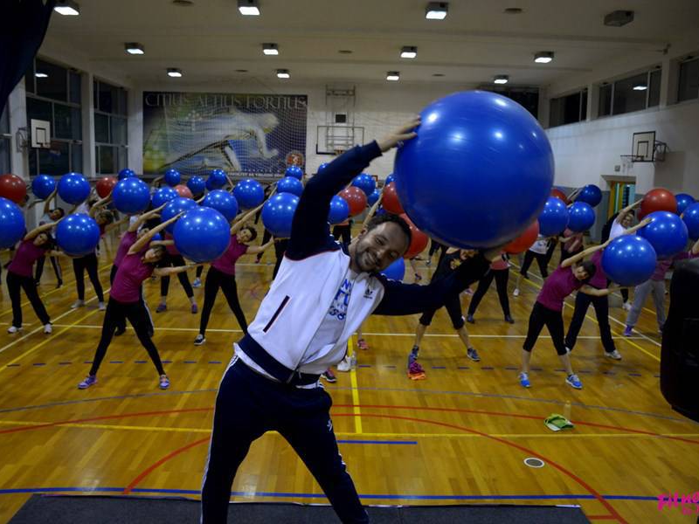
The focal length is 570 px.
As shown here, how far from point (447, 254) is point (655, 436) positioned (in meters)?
2.92

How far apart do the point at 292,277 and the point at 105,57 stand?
16241 millimetres

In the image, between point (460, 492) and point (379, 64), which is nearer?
point (460, 492)

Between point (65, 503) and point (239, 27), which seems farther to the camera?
point (239, 27)

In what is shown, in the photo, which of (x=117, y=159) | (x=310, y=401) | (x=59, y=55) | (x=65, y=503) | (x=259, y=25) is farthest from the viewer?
(x=117, y=159)

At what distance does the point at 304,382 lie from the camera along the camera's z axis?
2.34m

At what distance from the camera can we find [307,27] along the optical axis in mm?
12005

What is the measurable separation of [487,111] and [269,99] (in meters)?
18.5

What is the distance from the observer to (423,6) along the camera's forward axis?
10.3 metres

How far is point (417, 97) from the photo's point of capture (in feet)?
64.1

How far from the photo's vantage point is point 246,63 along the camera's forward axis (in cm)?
1640

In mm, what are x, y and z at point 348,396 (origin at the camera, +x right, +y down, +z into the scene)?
(-14, 1286, 5423)

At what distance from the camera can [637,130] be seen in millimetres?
13795

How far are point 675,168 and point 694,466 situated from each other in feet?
32.1

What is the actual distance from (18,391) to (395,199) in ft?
12.9

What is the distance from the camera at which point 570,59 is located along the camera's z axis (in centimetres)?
1463

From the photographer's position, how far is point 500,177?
79.4 inches

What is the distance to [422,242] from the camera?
5257 mm

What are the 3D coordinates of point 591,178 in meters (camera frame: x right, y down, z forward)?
(6.80, -2.35, 16.10)

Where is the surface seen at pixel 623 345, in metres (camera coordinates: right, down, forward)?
(3.49, 1.06, 7.30)

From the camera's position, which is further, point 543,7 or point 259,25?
point 259,25

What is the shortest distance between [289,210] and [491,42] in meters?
8.86

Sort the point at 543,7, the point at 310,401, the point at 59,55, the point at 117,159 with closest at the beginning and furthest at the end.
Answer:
1. the point at 310,401
2. the point at 543,7
3. the point at 59,55
4. the point at 117,159
